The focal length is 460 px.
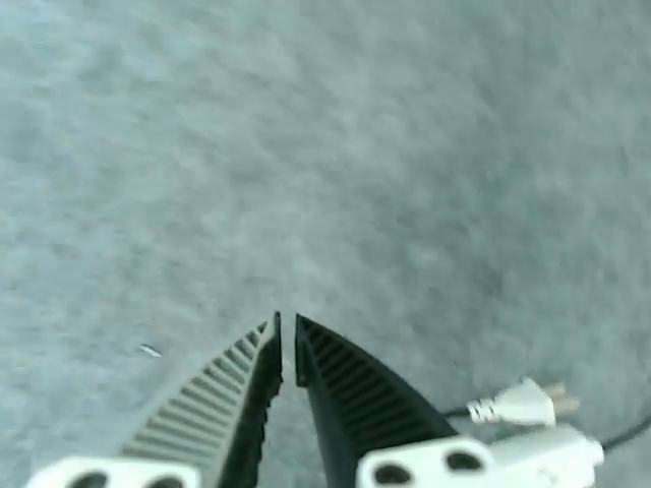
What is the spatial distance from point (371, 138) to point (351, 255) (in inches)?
1.99

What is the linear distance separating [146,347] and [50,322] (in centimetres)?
4.1

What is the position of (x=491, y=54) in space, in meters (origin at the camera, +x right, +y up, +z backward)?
(0.067, 0.071, -0.177)

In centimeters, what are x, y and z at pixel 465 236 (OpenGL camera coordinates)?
(6.5, 0.2, -20.0)

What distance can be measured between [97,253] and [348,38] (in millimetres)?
133

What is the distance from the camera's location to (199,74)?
173 millimetres

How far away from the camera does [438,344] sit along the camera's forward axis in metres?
0.22

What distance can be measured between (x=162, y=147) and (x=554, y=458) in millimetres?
219

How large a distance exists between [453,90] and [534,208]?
62 millimetres

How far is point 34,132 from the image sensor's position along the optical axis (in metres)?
0.18

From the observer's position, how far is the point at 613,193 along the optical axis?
0.648 feet

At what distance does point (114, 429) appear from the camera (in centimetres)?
22.1

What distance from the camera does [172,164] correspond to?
187 millimetres

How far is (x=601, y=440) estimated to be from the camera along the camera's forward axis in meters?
0.24

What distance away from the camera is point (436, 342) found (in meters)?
0.22

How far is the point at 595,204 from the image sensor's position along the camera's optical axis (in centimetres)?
19.9

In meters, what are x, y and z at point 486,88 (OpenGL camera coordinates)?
(0.067, 0.059, -0.181)

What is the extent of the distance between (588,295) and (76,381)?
9.32 inches
